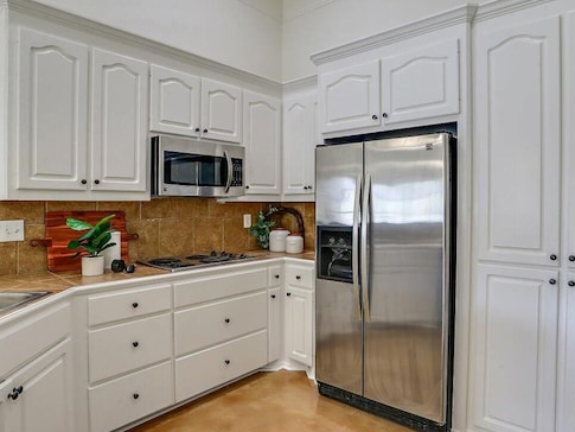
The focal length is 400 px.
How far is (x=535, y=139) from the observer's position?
1942 mm

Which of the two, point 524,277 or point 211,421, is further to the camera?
point 211,421

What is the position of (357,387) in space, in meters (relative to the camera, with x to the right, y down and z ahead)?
(0.45, 1.09, 2.50)

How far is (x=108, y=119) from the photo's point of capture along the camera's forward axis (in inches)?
94.7

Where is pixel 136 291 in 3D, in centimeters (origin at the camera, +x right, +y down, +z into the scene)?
(-84, 42, 226)

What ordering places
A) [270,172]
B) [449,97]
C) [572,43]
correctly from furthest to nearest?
[270,172] → [449,97] → [572,43]

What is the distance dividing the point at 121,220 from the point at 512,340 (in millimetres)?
2495

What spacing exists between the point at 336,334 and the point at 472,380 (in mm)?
842

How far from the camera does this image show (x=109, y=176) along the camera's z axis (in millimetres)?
2424

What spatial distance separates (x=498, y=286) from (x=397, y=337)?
2.07ft

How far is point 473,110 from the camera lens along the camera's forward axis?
2.14 metres

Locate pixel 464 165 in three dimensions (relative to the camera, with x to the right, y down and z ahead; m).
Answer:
(0.98, -0.28, 2.16)

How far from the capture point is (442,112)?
221 centimetres

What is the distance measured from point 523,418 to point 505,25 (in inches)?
80.7

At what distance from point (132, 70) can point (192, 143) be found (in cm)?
57

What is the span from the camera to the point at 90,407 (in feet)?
6.86

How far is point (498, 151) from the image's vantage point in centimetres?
206

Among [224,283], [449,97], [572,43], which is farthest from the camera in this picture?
[224,283]

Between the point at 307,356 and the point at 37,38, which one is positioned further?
the point at 307,356

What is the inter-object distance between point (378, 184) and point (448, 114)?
551 millimetres

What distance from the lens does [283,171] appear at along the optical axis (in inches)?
135

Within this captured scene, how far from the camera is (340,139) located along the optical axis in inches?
111

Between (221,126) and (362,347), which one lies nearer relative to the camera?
(362,347)
